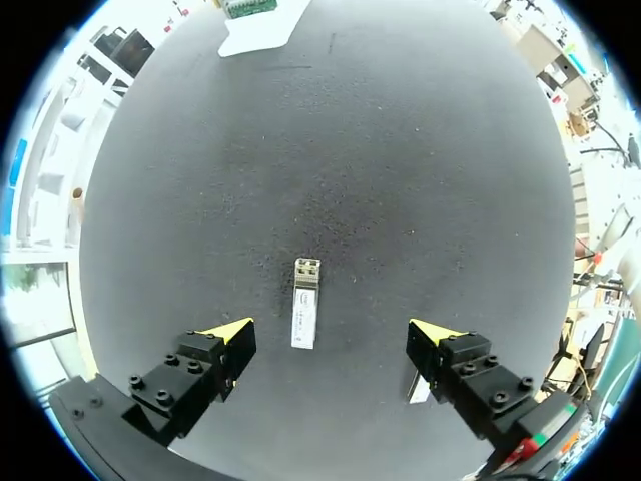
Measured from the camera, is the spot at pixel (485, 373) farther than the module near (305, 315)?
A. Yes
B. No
B
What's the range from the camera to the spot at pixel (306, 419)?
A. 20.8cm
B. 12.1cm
B
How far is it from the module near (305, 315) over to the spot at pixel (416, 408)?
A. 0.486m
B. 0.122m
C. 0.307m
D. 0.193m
B
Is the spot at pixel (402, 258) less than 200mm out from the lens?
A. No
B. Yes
B
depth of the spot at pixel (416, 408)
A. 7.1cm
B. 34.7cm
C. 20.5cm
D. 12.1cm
D
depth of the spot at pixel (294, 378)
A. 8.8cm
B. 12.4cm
B
